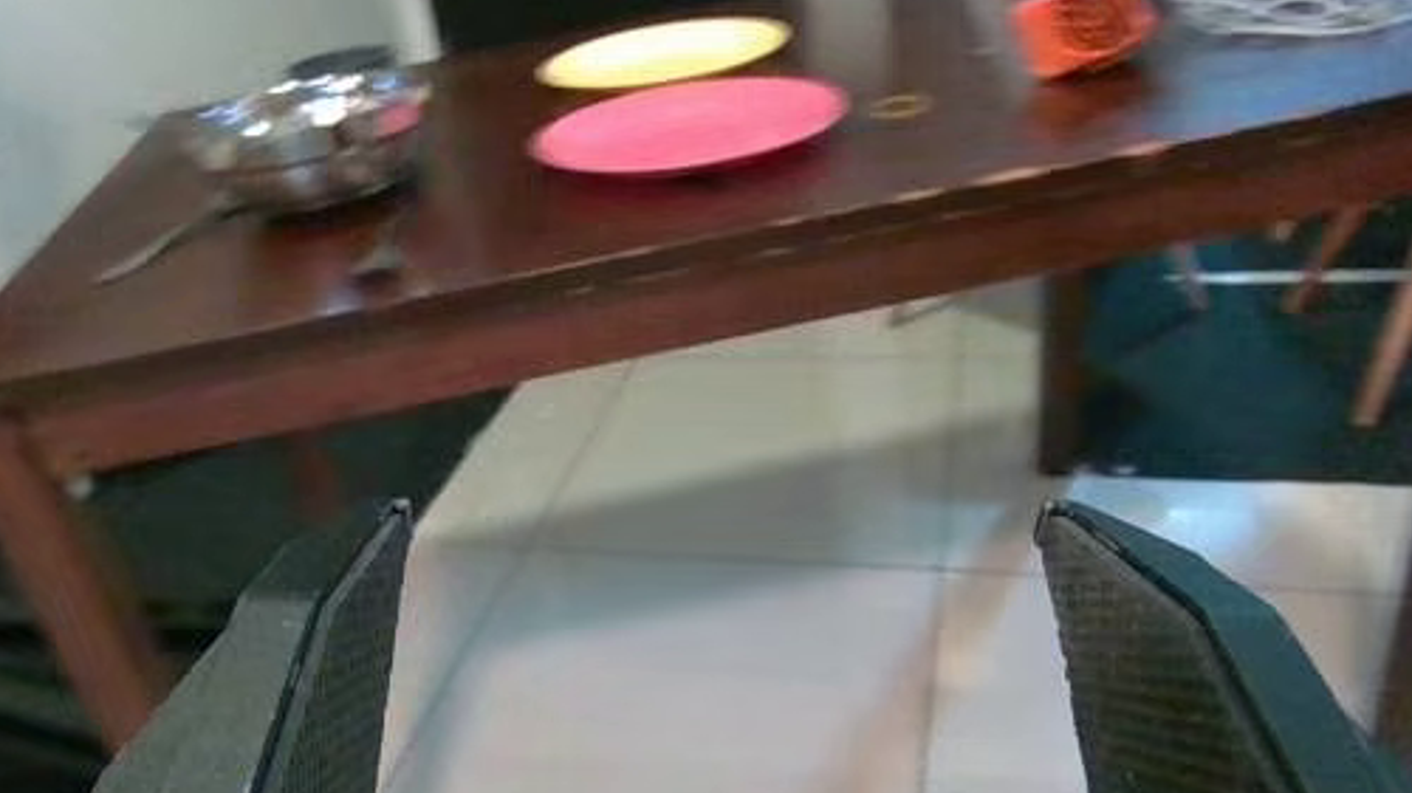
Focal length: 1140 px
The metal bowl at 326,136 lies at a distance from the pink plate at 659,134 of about 23 centimetres.
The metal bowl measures 15 centimetres across.
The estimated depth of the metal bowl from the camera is 75 centimetres.
